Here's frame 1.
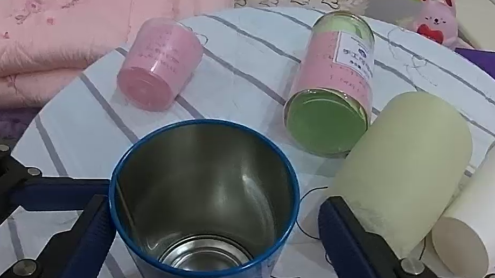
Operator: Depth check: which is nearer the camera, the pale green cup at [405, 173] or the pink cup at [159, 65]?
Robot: the pale green cup
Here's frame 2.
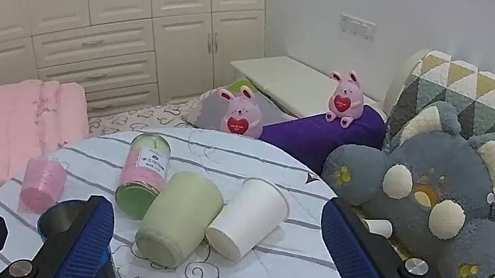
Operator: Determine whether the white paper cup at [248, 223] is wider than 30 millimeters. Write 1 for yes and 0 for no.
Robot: 1
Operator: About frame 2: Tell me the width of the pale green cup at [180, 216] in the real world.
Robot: approx. 70 millimeters
